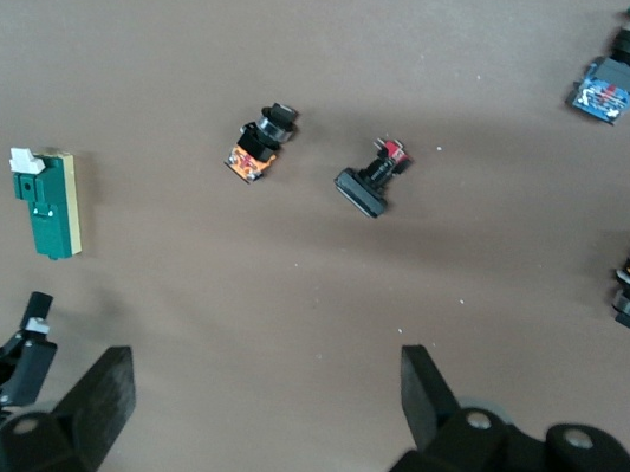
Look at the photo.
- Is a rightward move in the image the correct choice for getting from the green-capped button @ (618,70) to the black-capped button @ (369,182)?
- No.
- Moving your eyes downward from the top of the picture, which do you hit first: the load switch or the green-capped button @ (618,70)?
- The green-capped button.
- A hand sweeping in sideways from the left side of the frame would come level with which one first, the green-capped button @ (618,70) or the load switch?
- The load switch.
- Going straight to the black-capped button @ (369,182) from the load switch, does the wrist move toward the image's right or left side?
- Right.
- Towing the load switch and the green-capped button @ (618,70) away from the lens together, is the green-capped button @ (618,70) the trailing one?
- Yes.
